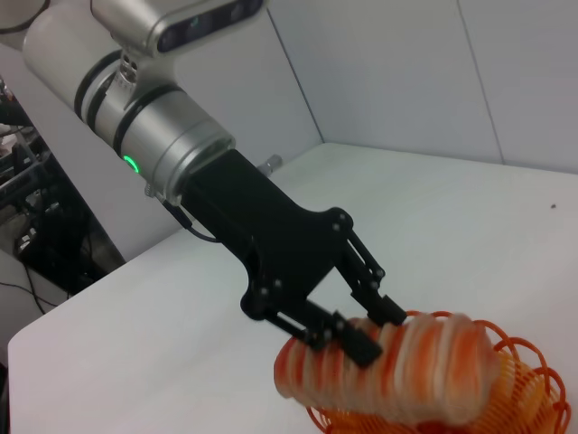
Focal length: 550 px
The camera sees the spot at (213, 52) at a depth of 35.1 inches.
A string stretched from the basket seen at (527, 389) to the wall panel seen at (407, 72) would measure 18.9 inches.
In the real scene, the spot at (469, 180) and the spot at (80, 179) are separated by 22.6 inches, point to point.
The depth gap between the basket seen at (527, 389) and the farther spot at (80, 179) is 21.1 inches.
